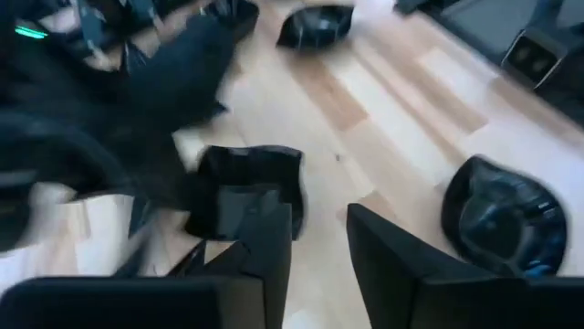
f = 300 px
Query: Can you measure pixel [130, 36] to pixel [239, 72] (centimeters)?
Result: 22.9
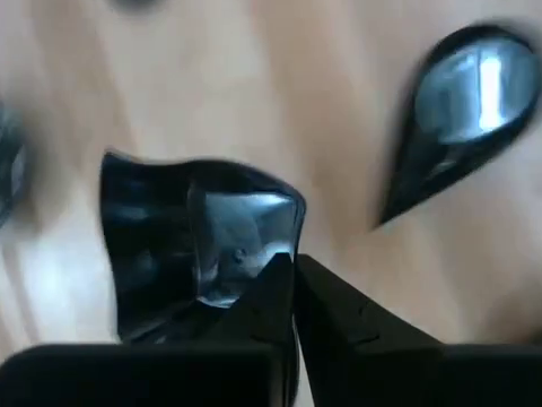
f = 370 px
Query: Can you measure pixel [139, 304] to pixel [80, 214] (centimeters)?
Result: 11.8
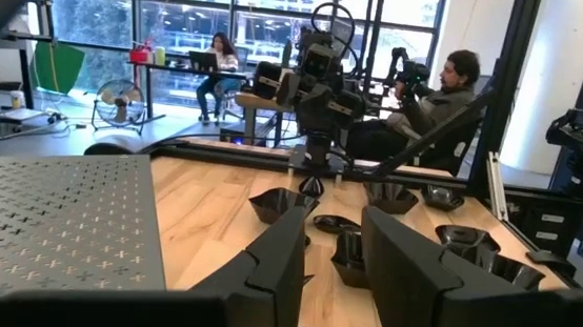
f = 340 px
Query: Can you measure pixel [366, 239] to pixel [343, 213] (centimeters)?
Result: 50.5
